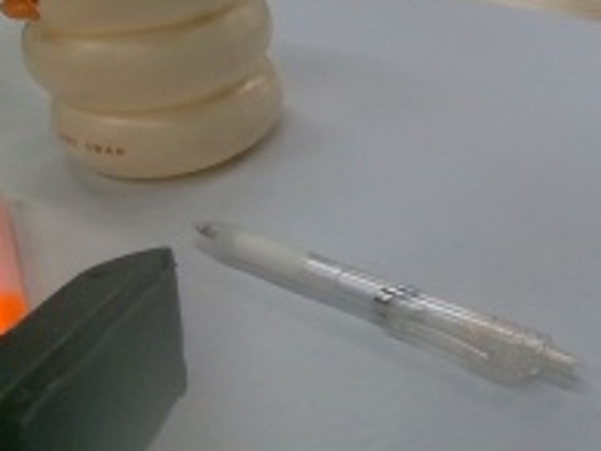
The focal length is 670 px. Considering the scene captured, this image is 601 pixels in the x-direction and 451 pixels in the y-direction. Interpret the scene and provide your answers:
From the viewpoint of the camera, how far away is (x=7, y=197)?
0.308 m

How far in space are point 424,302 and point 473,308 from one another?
18mm

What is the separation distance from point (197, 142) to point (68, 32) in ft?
0.199

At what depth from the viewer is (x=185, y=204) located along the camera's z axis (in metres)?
0.283

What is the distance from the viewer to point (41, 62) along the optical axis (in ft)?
0.904

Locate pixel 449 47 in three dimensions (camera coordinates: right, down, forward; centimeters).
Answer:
(8.7, -10.3, 37.9)

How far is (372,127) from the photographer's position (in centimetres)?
31.5

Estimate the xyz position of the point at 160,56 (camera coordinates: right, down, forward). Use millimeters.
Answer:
(-50, -63, 264)

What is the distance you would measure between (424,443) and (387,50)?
0.878 ft

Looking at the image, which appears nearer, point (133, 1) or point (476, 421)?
point (476, 421)

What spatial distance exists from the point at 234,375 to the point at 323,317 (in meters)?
0.033

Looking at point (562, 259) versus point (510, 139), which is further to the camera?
point (510, 139)

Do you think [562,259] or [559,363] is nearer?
[559,363]

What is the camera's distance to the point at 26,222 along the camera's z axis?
0.289 meters

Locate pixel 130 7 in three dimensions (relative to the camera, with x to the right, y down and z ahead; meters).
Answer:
(-0.059, -0.077, 0.252)

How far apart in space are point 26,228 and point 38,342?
232mm

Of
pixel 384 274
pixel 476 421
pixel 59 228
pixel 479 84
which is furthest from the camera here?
pixel 479 84

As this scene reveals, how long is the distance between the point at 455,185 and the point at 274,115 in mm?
93

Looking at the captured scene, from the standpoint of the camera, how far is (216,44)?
27.0 cm

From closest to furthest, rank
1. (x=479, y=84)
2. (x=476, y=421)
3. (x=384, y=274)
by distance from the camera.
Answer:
(x=476, y=421)
(x=384, y=274)
(x=479, y=84)

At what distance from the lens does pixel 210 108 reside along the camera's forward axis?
284 mm

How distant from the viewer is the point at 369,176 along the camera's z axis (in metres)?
0.281

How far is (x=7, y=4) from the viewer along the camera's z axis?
0.844 ft
